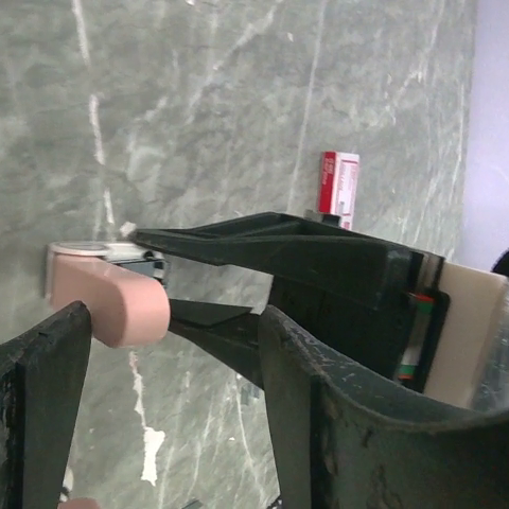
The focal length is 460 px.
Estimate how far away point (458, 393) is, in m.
0.143
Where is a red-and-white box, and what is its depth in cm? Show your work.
Pixel: (337, 163)
Opposite edges: (334, 214), (342, 153)
Size in the image = sqrt((342 - 334)**2 + (214 - 153)**2) = 62 px
Real size ~ 4.6 cm
Distance from the camera = focal length * real size / size in the image = 460 * 4.6 / 62 = 34.1 cm
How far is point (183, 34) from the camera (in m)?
0.234
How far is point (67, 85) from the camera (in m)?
0.192
